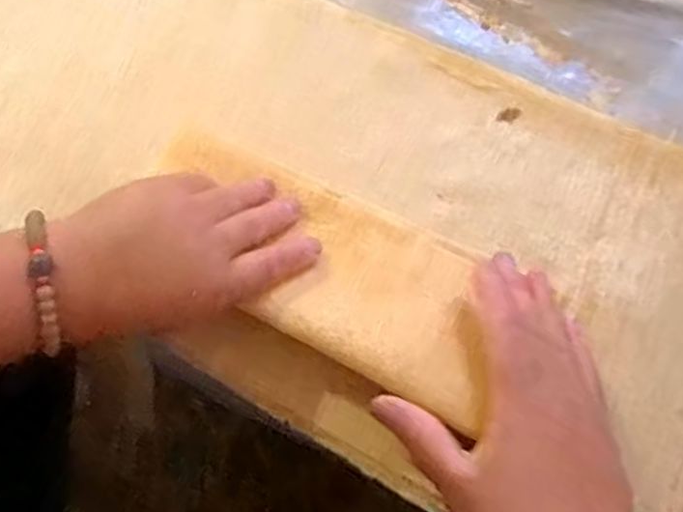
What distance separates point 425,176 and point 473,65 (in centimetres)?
9.2

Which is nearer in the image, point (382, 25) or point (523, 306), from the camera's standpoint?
point (523, 306)

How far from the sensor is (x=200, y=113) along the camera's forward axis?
1.538ft

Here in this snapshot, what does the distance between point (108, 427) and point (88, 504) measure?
0.275 ft

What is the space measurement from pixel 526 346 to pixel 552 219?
0.11m

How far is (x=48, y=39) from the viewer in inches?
18.37

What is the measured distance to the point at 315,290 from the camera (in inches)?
16.60

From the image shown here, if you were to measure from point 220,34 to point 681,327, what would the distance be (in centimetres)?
35.0

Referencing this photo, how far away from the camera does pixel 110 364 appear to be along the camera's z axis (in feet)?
2.80

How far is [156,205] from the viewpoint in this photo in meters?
0.37

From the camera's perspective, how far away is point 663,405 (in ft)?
1.50

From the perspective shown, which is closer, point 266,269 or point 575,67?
point 266,269

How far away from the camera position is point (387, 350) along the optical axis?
420 mm

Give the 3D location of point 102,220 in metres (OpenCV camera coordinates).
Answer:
(-0.129, -0.019, 0.368)

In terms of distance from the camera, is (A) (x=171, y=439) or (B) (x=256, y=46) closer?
(B) (x=256, y=46)

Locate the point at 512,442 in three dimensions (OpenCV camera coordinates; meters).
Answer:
(0.082, 0.089, 0.389)

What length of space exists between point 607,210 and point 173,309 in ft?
0.96

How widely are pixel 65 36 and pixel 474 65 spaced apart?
11.62 inches

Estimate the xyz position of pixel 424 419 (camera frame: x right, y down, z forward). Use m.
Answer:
(0.040, 0.082, 0.400)

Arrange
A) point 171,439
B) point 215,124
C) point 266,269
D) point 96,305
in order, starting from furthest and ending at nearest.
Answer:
point 171,439 > point 215,124 > point 266,269 > point 96,305

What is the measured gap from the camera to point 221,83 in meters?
0.48

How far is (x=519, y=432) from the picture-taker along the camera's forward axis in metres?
0.39

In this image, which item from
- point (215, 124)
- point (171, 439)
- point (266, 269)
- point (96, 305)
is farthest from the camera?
point (171, 439)
